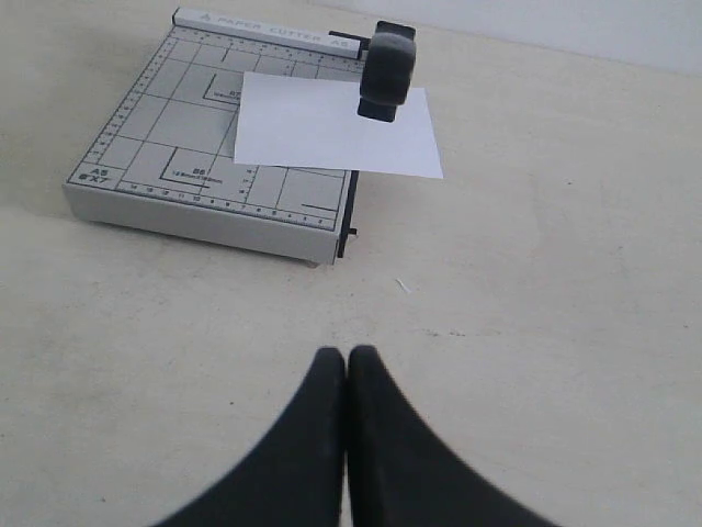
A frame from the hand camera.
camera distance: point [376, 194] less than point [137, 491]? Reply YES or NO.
NO
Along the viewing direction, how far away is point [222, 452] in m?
0.284
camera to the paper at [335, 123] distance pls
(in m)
0.414
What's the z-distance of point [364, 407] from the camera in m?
0.089
